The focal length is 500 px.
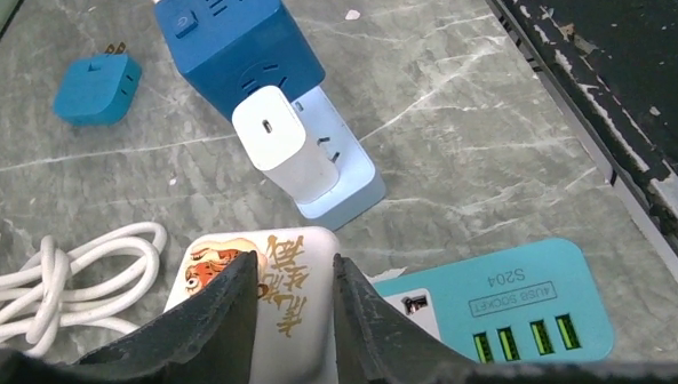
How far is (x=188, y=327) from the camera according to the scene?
0.274 feet

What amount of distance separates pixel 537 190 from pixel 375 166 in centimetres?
7.9

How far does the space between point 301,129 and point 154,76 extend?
0.209 metres

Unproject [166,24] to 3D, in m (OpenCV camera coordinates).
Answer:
(-0.088, -0.085, 0.248)

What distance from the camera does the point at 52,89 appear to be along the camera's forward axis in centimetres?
41.3

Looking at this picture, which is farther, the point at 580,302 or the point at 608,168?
the point at 608,168

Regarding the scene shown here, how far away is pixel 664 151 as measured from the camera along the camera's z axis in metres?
0.228

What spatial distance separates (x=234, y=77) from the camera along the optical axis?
244mm

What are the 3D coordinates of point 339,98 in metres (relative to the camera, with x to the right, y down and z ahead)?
(0.000, -0.057, 0.303)

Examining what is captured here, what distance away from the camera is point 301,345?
13.4 centimetres

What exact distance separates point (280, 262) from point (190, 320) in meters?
0.066

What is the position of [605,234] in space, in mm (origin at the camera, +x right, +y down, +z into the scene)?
(118, 19, 223)

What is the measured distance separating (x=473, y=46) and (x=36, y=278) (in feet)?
0.980

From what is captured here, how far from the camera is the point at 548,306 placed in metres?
0.192

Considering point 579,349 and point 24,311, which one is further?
point 24,311

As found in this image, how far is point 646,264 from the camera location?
21.3 centimetres

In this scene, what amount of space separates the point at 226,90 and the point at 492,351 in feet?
0.564

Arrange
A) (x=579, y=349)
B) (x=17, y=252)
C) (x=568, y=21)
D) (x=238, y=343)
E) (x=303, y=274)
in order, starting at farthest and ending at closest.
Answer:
(x=17, y=252) > (x=568, y=21) > (x=579, y=349) > (x=303, y=274) > (x=238, y=343)

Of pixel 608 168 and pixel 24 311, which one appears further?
pixel 24 311

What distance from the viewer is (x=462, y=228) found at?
246mm

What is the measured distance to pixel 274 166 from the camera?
214mm

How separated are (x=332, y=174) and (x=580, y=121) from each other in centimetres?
12.5

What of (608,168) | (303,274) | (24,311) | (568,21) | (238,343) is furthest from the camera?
(24,311)
